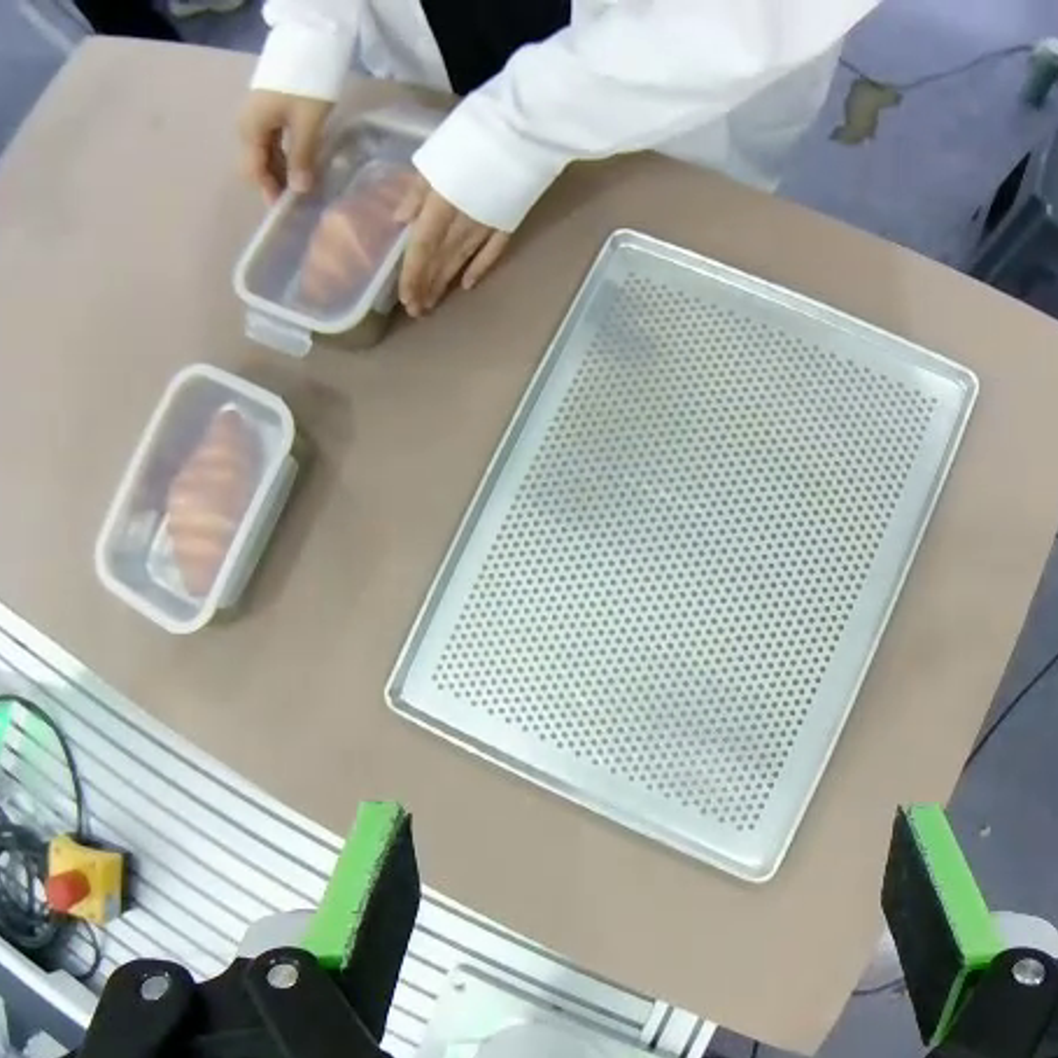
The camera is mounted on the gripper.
how wide the perforated silver metal tray is (inches)? No need to be exact. Answer in JSON. -> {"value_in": 12}
Camera-to-perforated silver metal tray range (inches)? No need to be exact. Answer in JSON. -> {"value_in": 24}
